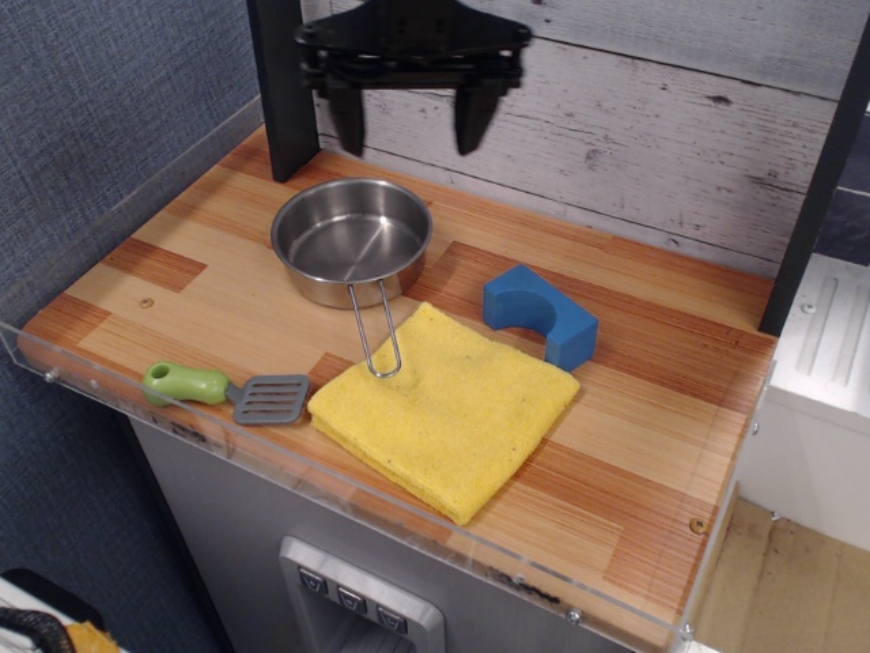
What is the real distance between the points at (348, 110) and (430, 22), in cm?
5.9
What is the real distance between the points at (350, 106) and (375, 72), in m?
0.019
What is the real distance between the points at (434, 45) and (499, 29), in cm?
3.4
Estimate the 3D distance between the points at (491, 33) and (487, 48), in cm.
0.9
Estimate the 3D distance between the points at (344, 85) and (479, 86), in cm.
6.0
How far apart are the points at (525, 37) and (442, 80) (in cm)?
4.2
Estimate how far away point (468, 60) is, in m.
0.381
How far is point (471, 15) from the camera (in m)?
0.369
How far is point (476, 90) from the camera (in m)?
0.374
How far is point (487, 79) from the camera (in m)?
0.372
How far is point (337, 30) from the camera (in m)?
0.358
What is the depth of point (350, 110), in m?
0.378
